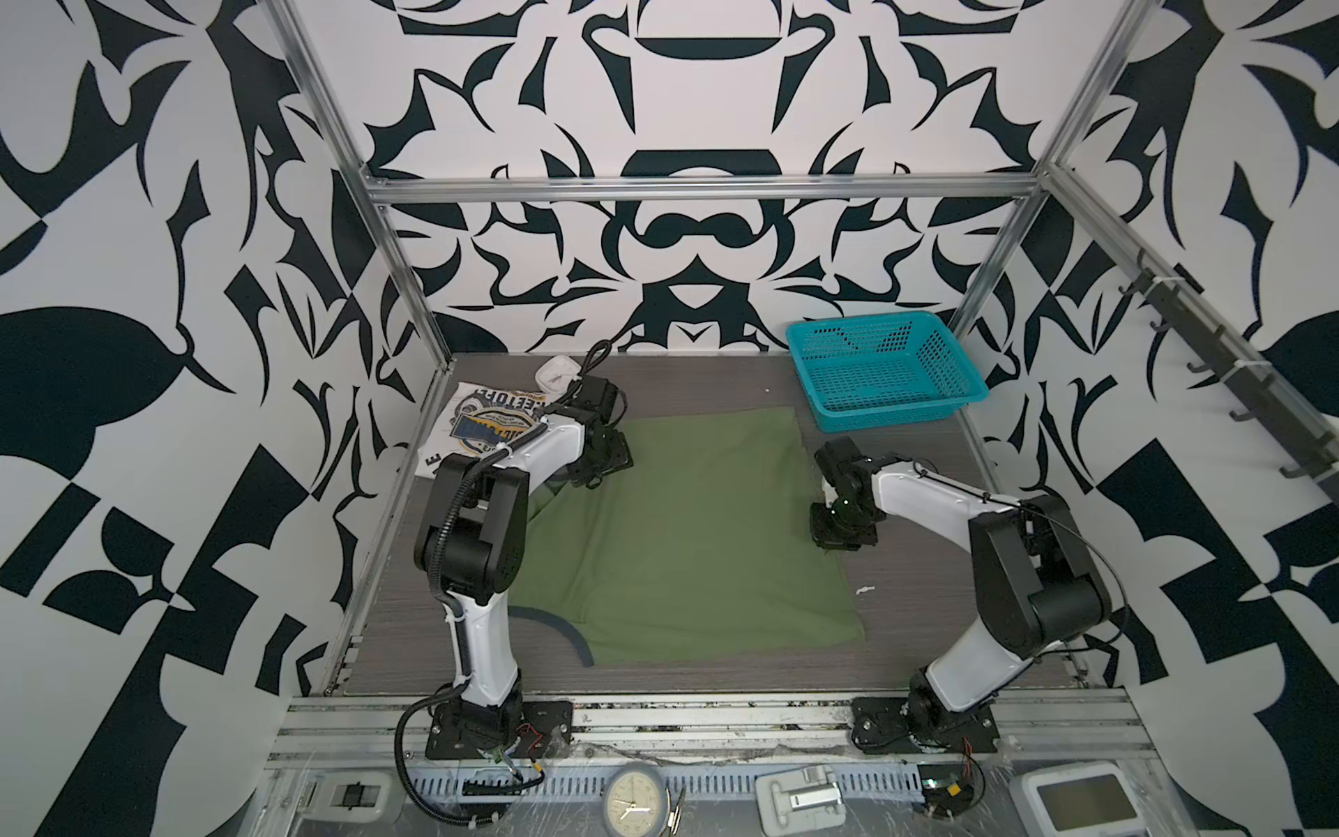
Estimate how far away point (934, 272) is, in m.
1.124
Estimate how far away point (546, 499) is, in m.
0.967
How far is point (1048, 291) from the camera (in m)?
0.944
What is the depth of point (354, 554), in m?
0.944
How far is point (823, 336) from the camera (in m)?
1.171
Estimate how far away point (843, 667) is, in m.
0.811
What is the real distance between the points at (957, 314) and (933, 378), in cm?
16.2
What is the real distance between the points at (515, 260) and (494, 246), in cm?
4.6
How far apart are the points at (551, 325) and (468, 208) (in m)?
0.296
